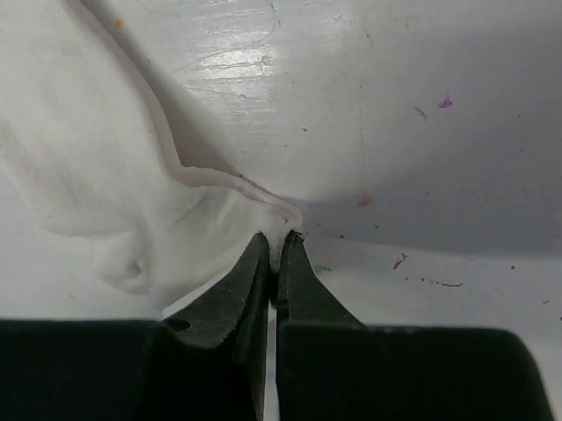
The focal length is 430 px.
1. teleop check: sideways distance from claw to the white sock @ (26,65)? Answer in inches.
Roughly 3.4 inches to the left.
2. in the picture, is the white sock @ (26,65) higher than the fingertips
Yes.
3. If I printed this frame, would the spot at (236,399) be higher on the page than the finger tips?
No.
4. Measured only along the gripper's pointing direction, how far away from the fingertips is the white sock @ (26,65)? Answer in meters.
0.046 meters along the approach axis.
